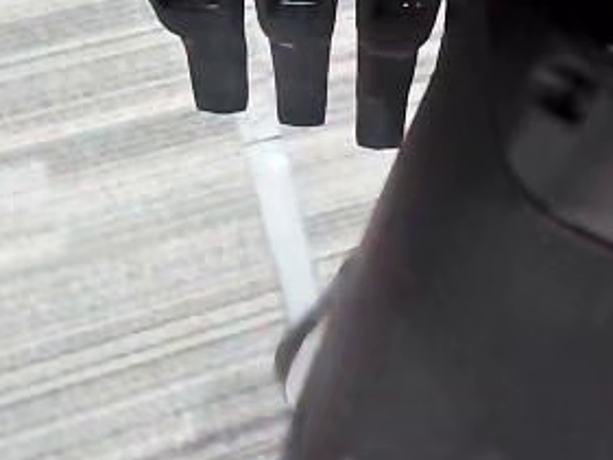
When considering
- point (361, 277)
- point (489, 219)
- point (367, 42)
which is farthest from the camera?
point (367, 42)

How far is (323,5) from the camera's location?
116 millimetres

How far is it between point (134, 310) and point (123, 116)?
0.608ft

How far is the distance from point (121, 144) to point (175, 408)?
0.249 metres

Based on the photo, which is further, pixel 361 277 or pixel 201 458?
pixel 201 458

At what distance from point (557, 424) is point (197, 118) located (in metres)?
0.602

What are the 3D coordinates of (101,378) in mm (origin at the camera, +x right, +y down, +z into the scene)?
(-177, 129, 615)

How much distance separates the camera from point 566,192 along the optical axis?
5.9 cm

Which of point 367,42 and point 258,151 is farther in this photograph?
point 258,151

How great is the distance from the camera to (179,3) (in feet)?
0.386

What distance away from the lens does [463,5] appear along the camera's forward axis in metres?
0.066

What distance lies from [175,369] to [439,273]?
56.9cm

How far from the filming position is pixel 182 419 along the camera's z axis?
0.609 m

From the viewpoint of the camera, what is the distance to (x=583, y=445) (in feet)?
0.262

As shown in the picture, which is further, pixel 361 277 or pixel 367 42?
pixel 367 42

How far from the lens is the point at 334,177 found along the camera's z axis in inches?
25.16

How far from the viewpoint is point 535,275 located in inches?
2.57

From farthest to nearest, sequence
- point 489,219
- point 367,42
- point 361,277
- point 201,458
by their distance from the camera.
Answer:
1. point 201,458
2. point 367,42
3. point 361,277
4. point 489,219

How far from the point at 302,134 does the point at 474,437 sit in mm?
576

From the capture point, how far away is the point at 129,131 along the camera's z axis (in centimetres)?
64.8

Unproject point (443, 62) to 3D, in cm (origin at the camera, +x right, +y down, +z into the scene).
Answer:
(1.5, -1.9, 7.1)

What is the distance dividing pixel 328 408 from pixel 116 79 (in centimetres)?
61.5

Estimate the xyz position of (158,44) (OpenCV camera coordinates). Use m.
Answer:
(-0.146, -0.186, 0.662)
